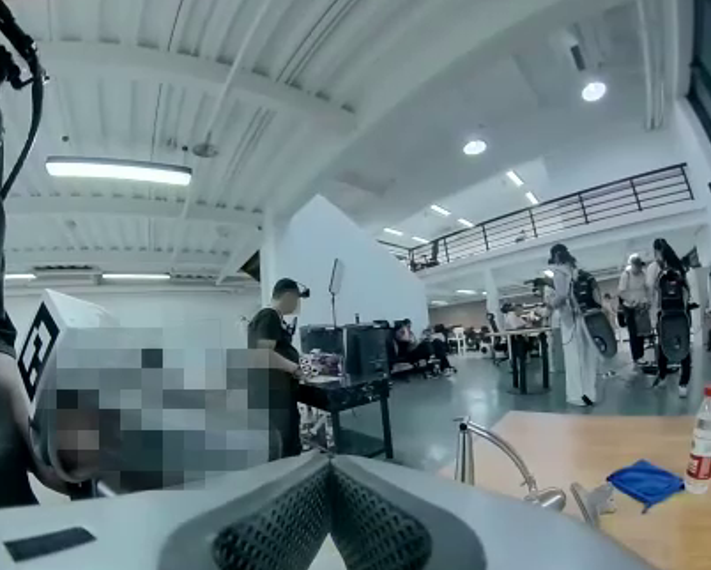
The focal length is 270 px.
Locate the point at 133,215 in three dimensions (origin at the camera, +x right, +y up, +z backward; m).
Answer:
(-2.405, 0.865, -2.415)

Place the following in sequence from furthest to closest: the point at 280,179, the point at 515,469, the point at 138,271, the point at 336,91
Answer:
1. the point at 138,271
2. the point at 280,179
3. the point at 336,91
4. the point at 515,469

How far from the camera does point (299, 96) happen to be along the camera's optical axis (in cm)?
172.9

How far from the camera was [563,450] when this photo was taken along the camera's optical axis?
0.600 metres

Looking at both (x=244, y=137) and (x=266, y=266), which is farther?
(x=266, y=266)

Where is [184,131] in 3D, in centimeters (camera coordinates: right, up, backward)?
(-132.7, 128.4, -182.3)

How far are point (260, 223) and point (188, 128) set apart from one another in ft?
5.138

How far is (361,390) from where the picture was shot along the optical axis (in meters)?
1.687

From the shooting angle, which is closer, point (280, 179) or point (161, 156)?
point (161, 156)

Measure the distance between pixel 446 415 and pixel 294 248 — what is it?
2639mm

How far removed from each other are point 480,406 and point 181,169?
3664 mm

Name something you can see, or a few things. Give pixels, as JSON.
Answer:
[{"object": "lamp", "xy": [512, 461]}]

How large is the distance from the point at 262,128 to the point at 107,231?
2704 mm

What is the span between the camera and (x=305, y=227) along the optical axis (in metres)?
3.494

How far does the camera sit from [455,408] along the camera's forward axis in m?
2.723

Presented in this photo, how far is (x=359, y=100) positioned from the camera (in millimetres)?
1920

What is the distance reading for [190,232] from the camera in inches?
134.19

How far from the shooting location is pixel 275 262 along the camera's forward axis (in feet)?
10.088
